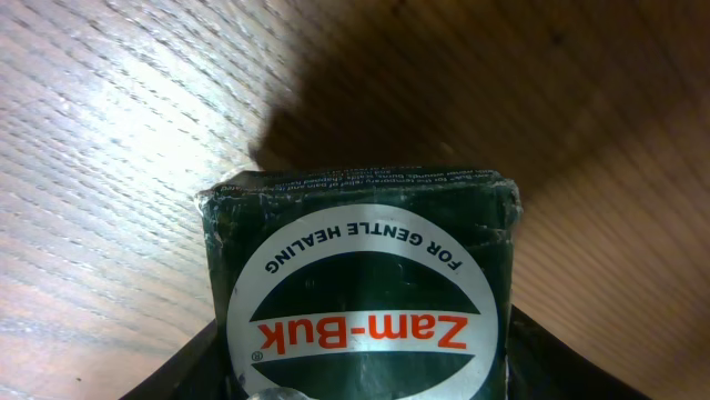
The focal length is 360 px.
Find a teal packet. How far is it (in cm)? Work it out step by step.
Position in the image: (361, 255)
Endpoints: (212, 283), (509, 283)
Size in the image = 509 - 212 = 297 px
Actual size: about 5.8 cm
Depth = focal length * actual size / size in the image = 360 * 5.8 / 297 = 7.0 cm
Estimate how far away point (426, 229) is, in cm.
6.5
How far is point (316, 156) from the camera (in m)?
0.097
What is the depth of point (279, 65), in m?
0.083
